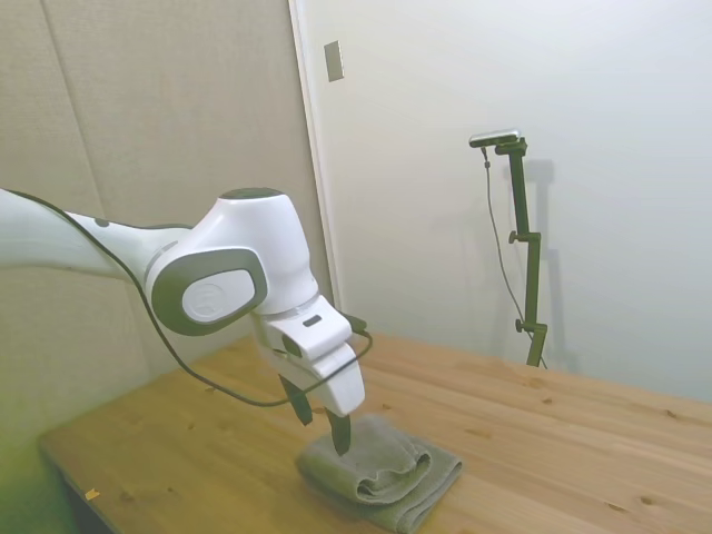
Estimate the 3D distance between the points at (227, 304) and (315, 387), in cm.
15.2
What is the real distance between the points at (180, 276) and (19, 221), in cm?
15.0
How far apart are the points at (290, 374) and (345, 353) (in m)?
0.114
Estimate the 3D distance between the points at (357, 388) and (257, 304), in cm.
14.4
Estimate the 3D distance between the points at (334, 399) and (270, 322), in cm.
10.9
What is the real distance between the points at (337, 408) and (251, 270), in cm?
17.7
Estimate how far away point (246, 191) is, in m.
0.445
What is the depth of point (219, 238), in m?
0.427
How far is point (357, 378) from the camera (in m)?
0.477
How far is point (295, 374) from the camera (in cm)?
53.8
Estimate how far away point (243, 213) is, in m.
0.434
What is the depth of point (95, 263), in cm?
46.5
